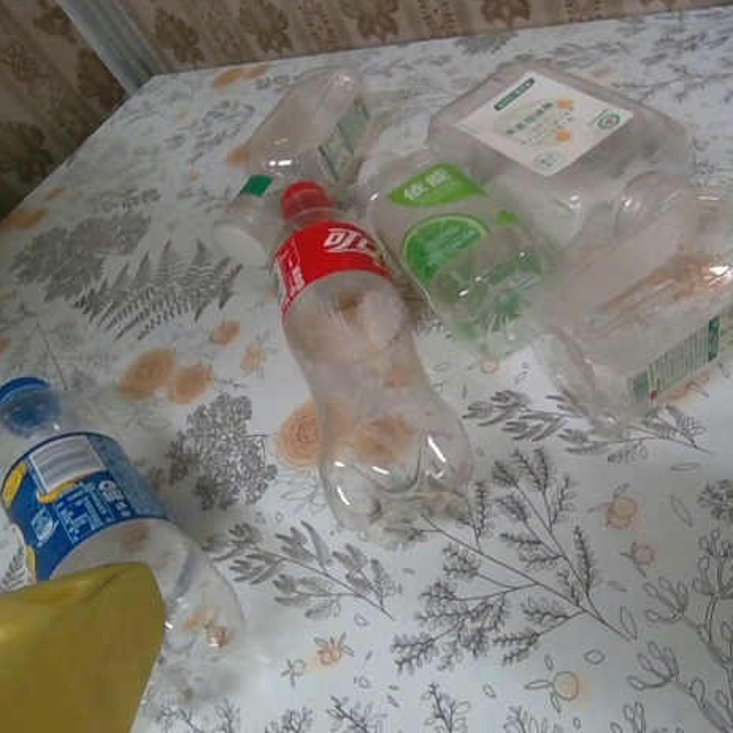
Q: Should a gripper that must stay clear of the white-labelled bottle located at (x=668, y=300) avoid moving left from the blue label located at (x=76, y=486), as seen by the camera?
A: no
Q: Would you agree or disagree that, from the camera's view, the red label located at (x=322, y=249) is not on the gripper's right?
A: agree
Q: Would you need to add to the blue label located at (x=76, y=486)'s x-coordinate to reach the centre's x?
A: yes
Q: If the red label located at (x=322, y=249) stays put and the white-labelled bottle located at (x=668, y=300) is nudged sideways toward it, is the white-labelled bottle located at (x=668, y=300) nudged right or left?
A: left
